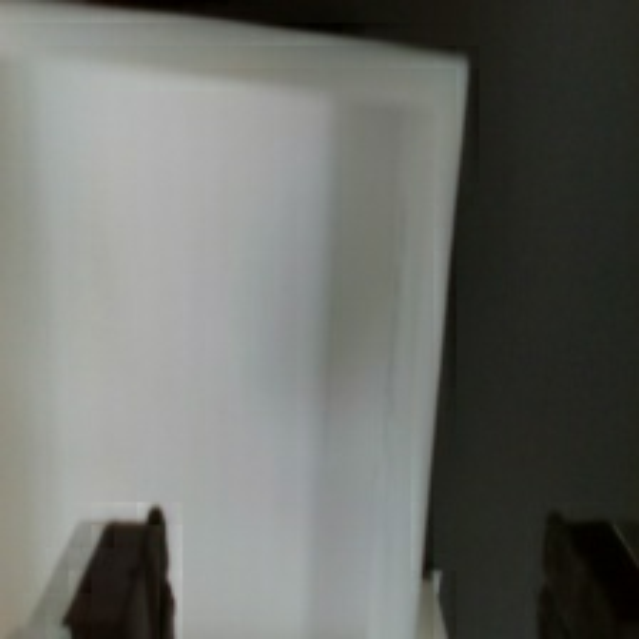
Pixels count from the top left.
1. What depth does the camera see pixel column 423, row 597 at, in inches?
8.9
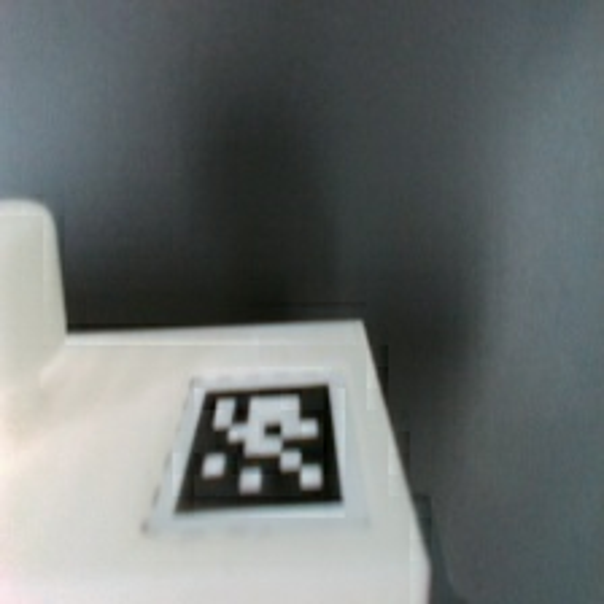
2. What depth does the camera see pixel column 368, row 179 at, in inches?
3.9
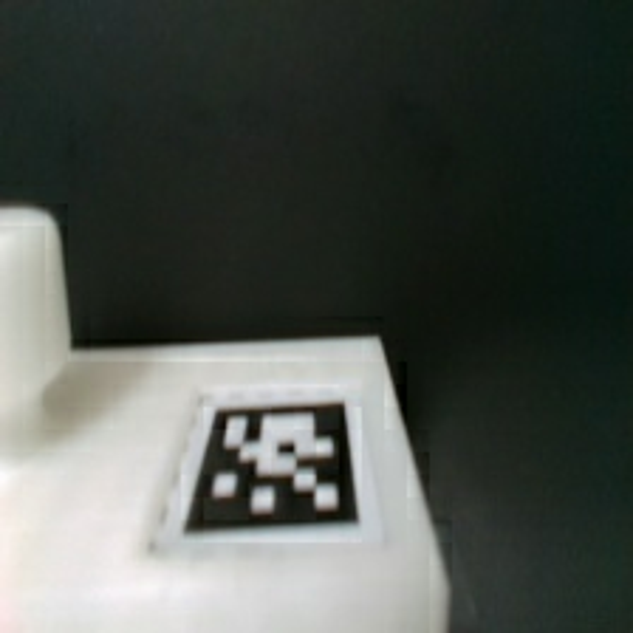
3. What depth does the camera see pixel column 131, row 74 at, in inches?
3.2
